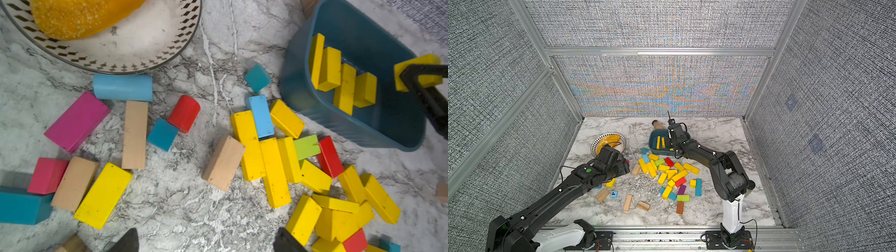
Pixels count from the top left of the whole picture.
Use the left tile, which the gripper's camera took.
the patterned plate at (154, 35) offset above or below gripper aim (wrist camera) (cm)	up by 10
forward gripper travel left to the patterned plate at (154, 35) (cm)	19
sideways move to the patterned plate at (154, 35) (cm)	left by 6
